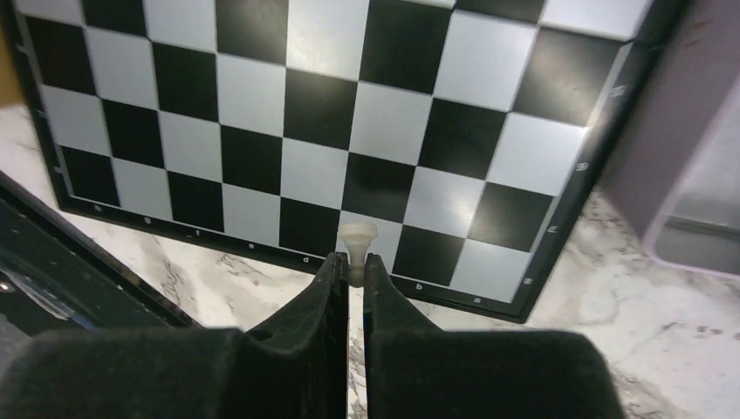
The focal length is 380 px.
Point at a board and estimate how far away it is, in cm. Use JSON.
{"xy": [253, 122], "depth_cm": 17.5}
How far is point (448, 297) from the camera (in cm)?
20.5
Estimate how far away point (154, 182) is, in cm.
20.2
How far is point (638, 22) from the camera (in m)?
0.131
